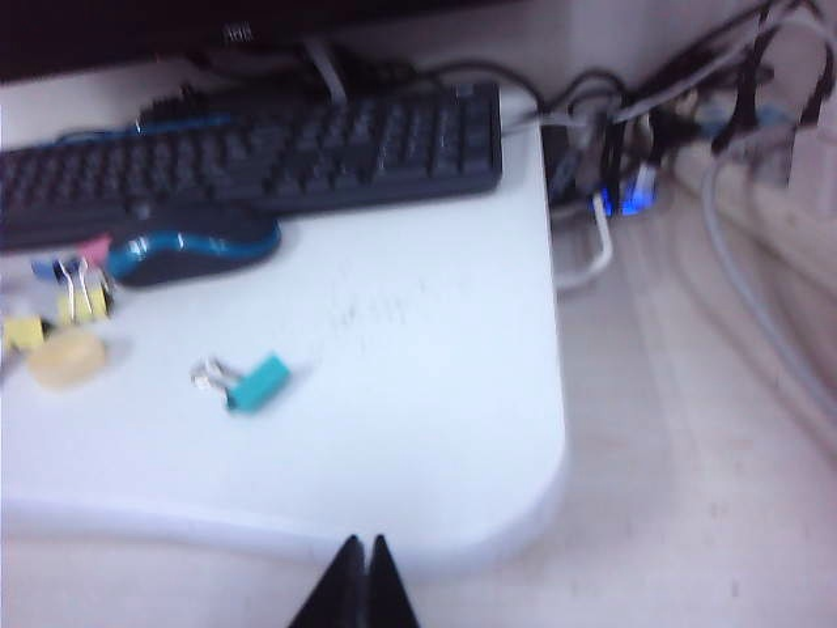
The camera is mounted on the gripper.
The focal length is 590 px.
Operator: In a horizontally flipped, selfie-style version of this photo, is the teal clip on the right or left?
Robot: right
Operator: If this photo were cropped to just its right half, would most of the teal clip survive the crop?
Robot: no
